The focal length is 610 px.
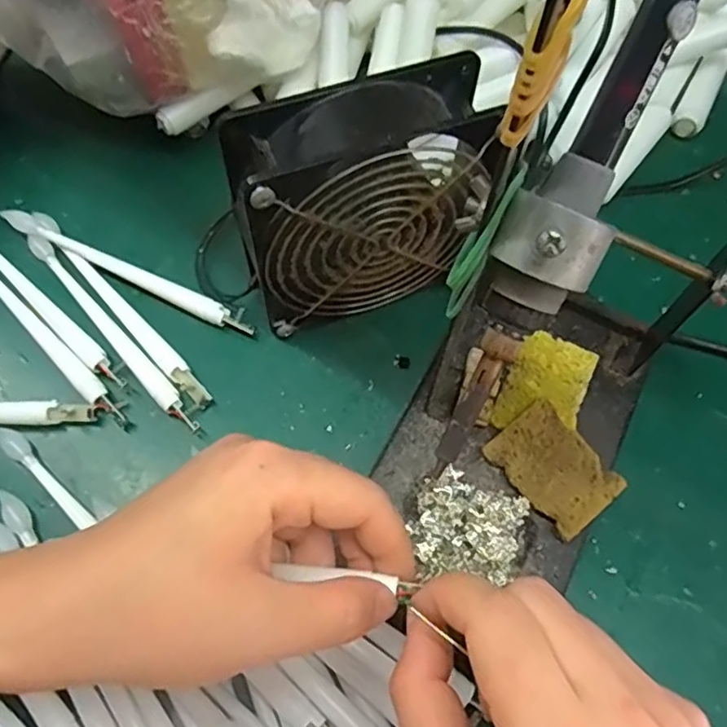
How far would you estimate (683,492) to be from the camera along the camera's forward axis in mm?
302

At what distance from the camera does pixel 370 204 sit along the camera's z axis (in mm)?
259

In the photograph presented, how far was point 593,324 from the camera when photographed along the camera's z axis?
329 millimetres

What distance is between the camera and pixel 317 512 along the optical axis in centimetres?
20.0

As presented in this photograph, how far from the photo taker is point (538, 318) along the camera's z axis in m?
0.190

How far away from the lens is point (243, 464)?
0.624 feet

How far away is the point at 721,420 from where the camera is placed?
31.6cm

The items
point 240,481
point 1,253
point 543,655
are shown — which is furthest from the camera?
point 1,253

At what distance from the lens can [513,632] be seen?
0.543 ft

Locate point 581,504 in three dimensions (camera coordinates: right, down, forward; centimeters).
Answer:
(9.9, 6.4, 27.8)

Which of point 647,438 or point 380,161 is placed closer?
point 380,161

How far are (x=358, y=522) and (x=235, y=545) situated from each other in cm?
4.3

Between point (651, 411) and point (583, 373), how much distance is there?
0.141 ft

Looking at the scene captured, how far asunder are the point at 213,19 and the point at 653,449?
12.27 inches

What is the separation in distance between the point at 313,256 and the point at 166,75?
142mm

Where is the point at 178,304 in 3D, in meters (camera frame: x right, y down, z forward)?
(-0.099, -0.032, 0.328)

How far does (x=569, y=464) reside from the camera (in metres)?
0.285

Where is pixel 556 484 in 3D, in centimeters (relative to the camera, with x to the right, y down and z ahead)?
(8.9, 5.6, 28.2)

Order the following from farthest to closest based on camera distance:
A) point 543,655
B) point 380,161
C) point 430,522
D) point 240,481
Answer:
point 430,522
point 380,161
point 240,481
point 543,655

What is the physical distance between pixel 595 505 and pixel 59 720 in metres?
0.242

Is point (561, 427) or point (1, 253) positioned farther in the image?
point (1, 253)

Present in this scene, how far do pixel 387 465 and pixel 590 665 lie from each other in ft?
0.468

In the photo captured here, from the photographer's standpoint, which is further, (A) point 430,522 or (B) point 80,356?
(B) point 80,356
